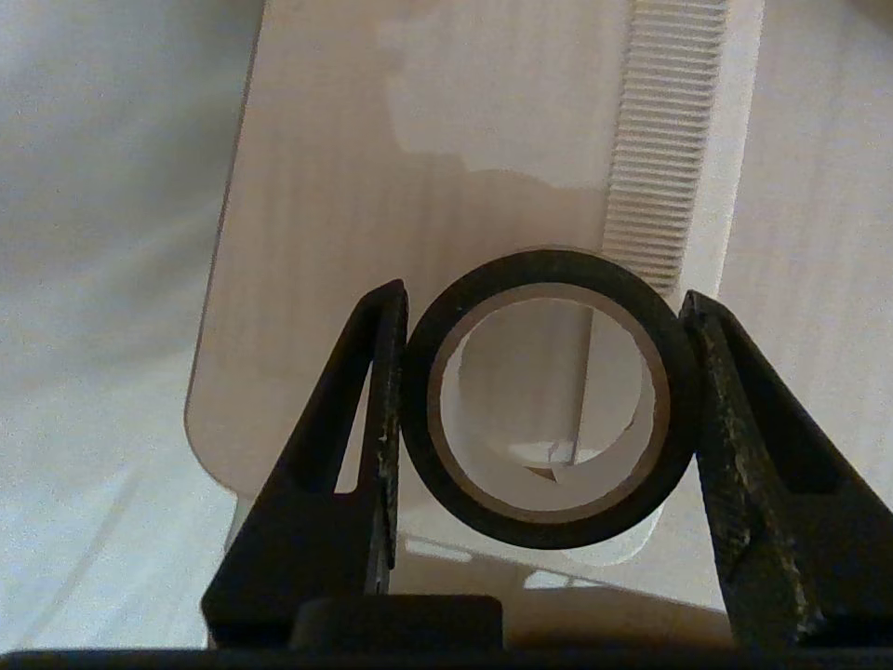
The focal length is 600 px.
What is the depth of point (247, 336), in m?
0.141
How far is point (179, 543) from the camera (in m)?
0.246
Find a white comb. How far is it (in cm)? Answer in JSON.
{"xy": [646, 182], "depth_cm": 13.3}
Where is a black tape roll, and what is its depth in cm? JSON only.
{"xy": [559, 529], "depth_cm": 11.5}
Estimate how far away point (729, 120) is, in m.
0.130
